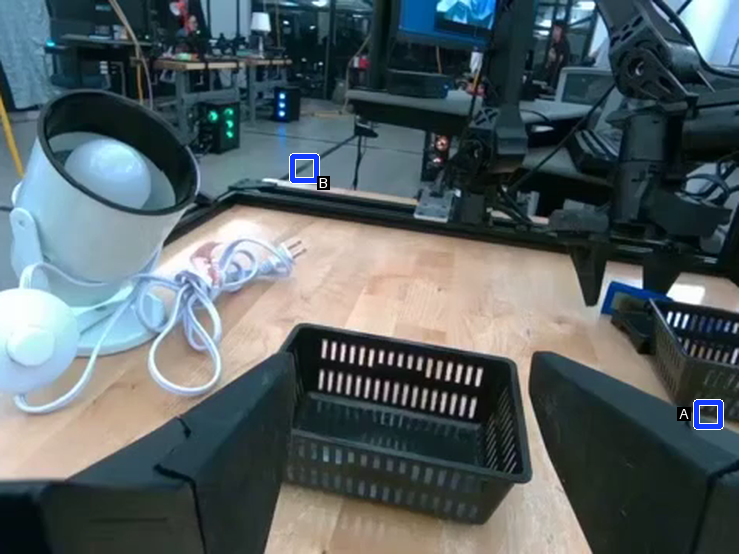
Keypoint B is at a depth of 3331 millimetres.
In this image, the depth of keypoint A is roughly 387 millimetres.
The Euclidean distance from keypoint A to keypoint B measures 3139 millimetres.
